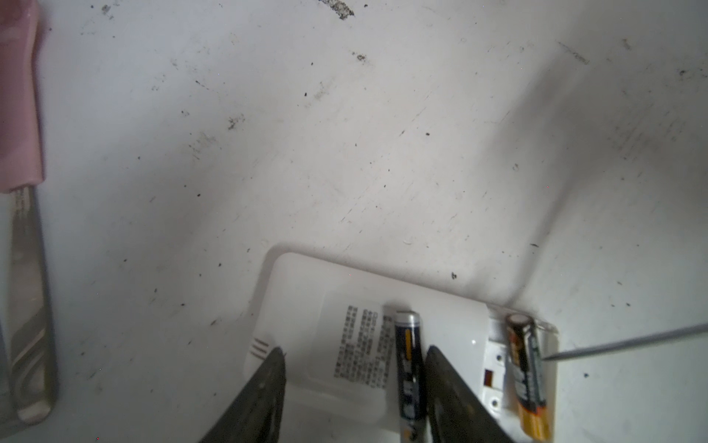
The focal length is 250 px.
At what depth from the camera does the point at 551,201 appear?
128 millimetres

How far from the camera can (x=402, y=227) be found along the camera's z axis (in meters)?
0.13

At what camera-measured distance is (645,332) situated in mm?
114

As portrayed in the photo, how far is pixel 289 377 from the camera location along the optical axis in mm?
99

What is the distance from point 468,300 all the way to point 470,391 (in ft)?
0.14

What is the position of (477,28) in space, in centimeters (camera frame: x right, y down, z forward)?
(7.9, -11.0, 15.6)

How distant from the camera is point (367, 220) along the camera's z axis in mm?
127

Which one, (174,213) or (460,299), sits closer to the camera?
(460,299)

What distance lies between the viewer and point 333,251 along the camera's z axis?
0.408 ft

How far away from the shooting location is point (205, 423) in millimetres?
109

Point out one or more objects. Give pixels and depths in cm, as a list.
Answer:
- dark blue battery (408, 368): 9.1 cm
- white remote control (306, 306): 10.4 cm
- orange-and-black battery (526, 372): 9.8 cm

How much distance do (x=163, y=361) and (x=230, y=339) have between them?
31 mm

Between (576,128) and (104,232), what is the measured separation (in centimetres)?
26.1

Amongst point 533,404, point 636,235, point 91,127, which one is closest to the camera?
point 533,404

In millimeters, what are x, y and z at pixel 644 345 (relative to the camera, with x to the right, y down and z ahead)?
(131, 54, 112)

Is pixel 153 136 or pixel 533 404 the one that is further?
pixel 153 136

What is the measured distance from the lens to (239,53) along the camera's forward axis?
0.15 m

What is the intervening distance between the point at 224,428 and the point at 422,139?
0.14 metres
